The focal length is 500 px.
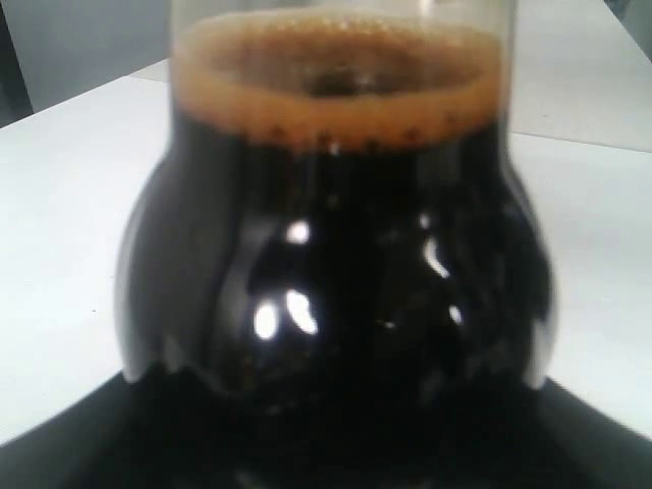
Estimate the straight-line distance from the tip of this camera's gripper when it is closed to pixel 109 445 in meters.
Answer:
0.060

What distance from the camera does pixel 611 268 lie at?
340 mm

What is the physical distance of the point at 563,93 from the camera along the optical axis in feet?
2.193

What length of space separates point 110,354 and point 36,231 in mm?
146

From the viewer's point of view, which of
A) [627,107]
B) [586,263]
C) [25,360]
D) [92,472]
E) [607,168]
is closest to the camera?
[92,472]

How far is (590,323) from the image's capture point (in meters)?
0.296

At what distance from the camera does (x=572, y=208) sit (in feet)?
1.334

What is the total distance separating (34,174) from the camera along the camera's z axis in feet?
1.430

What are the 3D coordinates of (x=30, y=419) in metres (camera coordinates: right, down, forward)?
(-0.134, 0.090, 0.230)

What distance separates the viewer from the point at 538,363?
0.891 feet

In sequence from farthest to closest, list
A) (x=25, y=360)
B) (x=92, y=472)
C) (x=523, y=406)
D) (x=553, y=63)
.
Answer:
1. (x=553, y=63)
2. (x=25, y=360)
3. (x=523, y=406)
4. (x=92, y=472)

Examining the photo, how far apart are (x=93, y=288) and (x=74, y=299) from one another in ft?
0.038

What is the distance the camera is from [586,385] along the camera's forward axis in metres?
0.258

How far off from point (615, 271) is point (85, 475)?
1.164ft

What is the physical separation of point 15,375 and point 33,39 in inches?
31.06

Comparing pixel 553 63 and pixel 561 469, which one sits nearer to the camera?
pixel 561 469

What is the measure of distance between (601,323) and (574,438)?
0.260m

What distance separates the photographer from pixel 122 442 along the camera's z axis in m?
0.071

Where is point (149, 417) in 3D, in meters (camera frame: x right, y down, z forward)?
(-0.028, 0.031, 0.080)

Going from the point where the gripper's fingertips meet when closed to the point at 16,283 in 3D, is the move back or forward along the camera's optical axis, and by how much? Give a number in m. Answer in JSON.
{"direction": "forward", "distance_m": 0.191}

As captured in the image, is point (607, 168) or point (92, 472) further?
point (607, 168)

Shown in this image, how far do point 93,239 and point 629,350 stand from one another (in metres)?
0.339

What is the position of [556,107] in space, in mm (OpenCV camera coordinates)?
(286, -141, 621)

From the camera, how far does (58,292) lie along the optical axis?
302 millimetres

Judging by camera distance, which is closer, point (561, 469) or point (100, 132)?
point (561, 469)

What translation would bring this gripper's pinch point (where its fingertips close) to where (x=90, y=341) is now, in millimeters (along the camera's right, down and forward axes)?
(-126, 32, 150)

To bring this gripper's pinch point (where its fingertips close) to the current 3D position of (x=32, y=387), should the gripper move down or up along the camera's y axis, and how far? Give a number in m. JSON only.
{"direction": "down", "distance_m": 0.048}
